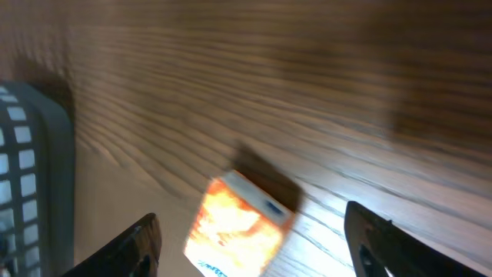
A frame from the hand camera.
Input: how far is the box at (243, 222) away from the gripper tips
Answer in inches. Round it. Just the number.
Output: 2
